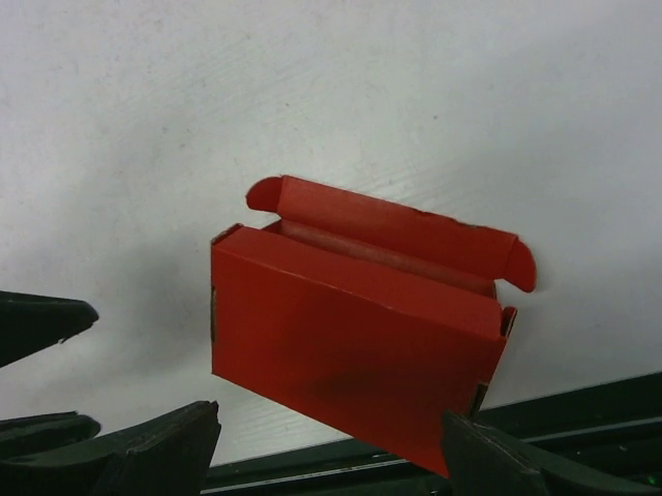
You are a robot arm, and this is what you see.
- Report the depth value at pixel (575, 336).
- around 7 inches
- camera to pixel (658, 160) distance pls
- around 6 inches
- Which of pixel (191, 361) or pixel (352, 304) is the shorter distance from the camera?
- pixel (352, 304)
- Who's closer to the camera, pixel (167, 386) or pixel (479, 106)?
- pixel (479, 106)
